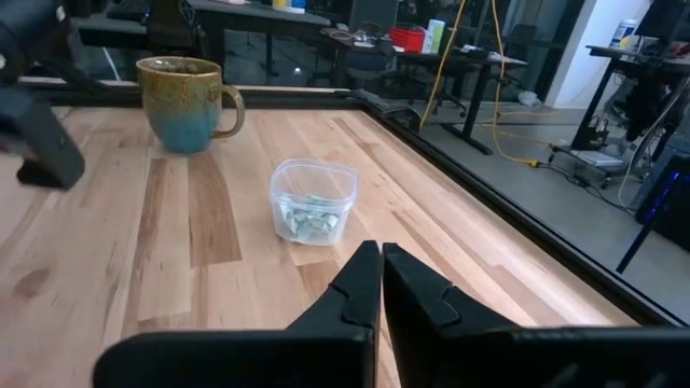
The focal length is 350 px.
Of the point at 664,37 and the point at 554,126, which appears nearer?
the point at 664,37

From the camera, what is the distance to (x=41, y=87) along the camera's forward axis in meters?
0.596

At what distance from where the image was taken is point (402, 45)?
2560 mm

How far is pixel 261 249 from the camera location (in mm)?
332

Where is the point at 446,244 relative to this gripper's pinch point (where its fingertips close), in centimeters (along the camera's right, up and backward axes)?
(9.5, -3.4, -27.2)

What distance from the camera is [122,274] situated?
0.283m

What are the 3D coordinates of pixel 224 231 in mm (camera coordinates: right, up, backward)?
(-127, -35, -349)

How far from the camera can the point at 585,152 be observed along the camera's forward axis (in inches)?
124.17

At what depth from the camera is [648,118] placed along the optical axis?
2.822m

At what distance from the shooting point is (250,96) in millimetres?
724

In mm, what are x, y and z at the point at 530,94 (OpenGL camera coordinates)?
(2366, 1338, -4543)

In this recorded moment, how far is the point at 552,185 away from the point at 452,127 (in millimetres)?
1147

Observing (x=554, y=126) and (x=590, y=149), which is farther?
(x=554, y=126)

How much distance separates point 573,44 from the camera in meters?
4.177

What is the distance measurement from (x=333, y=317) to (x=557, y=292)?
13.71 inches

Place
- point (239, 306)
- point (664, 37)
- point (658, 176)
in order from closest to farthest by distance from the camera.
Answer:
1. point (239, 306)
2. point (658, 176)
3. point (664, 37)

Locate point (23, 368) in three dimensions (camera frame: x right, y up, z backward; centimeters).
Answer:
(-19.9, -10.4, -20.9)

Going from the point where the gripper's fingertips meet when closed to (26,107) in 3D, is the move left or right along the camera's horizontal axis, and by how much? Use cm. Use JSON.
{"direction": "left", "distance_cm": 15.3}

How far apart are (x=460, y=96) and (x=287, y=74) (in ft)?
6.353

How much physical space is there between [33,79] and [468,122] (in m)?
3.204

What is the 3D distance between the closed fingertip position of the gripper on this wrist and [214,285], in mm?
222

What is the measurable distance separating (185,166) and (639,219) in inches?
116.68

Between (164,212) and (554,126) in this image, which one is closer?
(164,212)

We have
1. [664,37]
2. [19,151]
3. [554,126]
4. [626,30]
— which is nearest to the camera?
[19,151]

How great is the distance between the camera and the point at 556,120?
14.622ft

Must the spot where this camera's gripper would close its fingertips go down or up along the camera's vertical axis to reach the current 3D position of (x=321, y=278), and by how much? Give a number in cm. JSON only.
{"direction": "down", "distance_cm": 5.5}

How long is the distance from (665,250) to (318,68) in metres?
3.104
